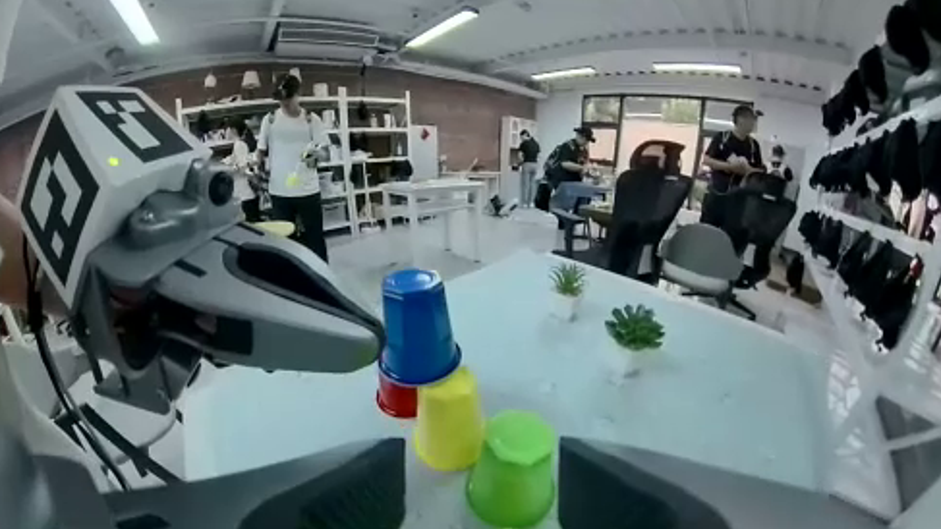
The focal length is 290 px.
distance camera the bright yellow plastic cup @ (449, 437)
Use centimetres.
About 22.6 centimetres.
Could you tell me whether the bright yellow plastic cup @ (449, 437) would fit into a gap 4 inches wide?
Yes.
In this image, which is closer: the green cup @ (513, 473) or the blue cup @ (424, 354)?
The green cup.
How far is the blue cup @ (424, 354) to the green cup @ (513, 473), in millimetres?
About 107 millimetres.
